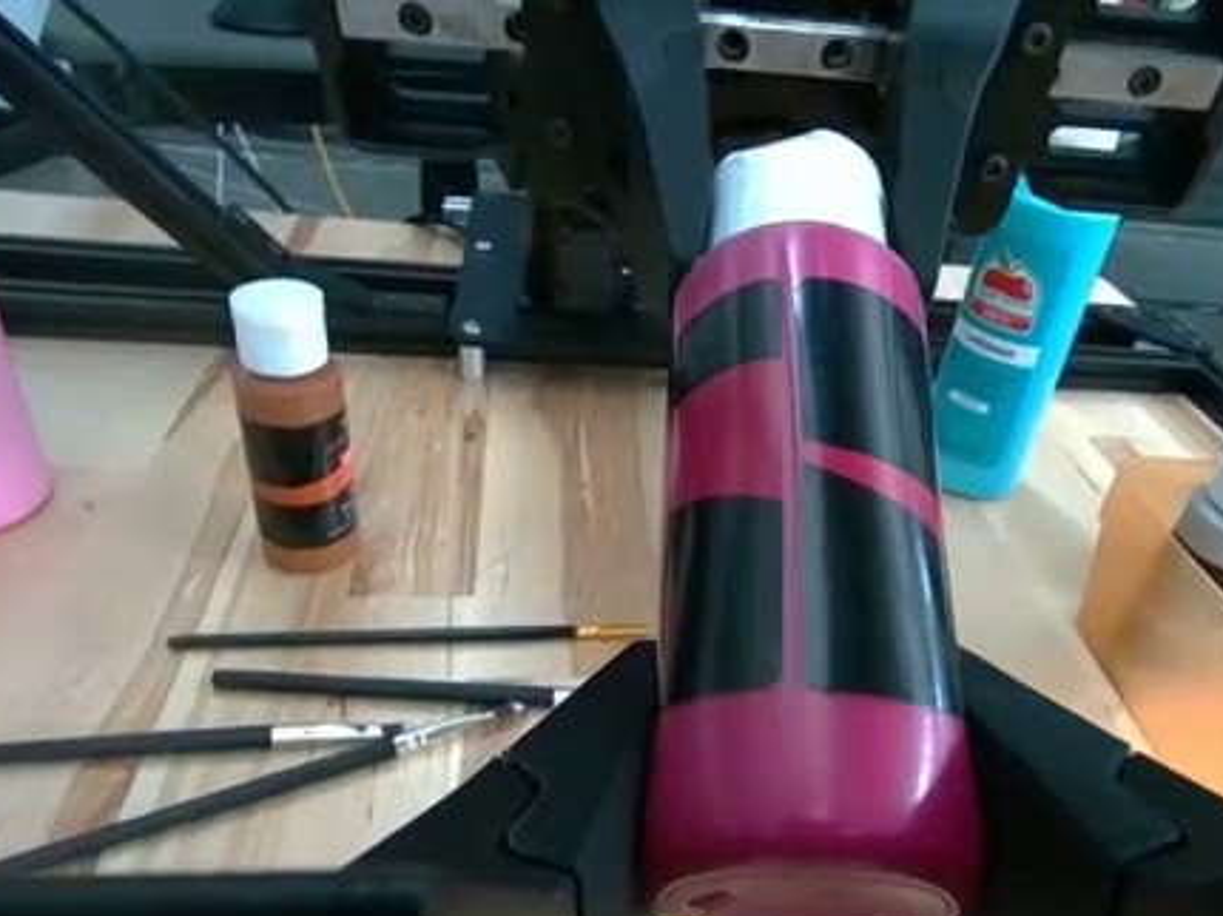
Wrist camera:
If the robot picked up the magenta bottle located at (814, 820), it would carry it to the small brown bottle located at (288, 379) by moving it to the left in the frame.
toward the small brown bottle located at (288, 379), the camera-relative depth direction for the magenta bottle located at (814, 820): farther
The way the magenta bottle located at (814, 820) must go, vertically in the frame, to land at the small brown bottle located at (288, 379) is up.
